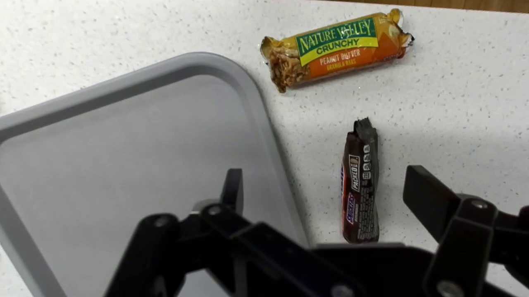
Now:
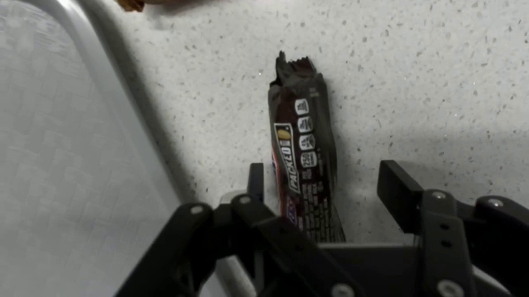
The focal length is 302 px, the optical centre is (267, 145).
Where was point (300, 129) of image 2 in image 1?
[364, 160]
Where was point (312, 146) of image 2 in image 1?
[369, 168]
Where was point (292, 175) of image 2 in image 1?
[355, 182]
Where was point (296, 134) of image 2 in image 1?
[361, 162]
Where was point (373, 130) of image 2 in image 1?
[398, 159]
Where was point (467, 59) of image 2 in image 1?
[455, 124]
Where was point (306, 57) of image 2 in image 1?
[367, 118]
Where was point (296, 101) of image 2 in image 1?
[364, 146]
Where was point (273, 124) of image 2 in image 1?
[348, 155]
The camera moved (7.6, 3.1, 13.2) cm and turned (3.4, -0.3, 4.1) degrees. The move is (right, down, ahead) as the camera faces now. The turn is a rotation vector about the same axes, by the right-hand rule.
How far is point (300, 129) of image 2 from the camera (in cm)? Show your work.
In image 1: (364, 160)
Lens distortion: small
With the camera's turn undone = (364, 160) rotated by (-3.4, 0.3, -4.1) degrees = (368, 171)
Parallax in x = 368 - 300 = 68 px
Pixels from centre = 368 - 267 = 101 px
Depth = (focal length * move right - pixels from centre * move ahead) / parallax = (302 * 7.6 - 101 * 13.2) / 68 = (2295.2 - 1333.2) / 68 = 962 / 68 = 14.1 cm
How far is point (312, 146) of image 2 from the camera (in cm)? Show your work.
In image 1: (369, 168)
Lens distortion: small
With the camera's turn undone = (369, 168) rotated by (-3.4, 0.3, -4.1) degrees = (373, 179)
Parallax in x = 373 - 312 = 61 px
Pixels from centre = 373 - 267 = 106 px
Depth = (focal length * move right - pixels from centre * move ahead) / parallax = (302 * 7.6 - 106 * 13.2) / 61 = (2295.2 - 1399.2) / 61 = 896 / 61 = 14.7 cm
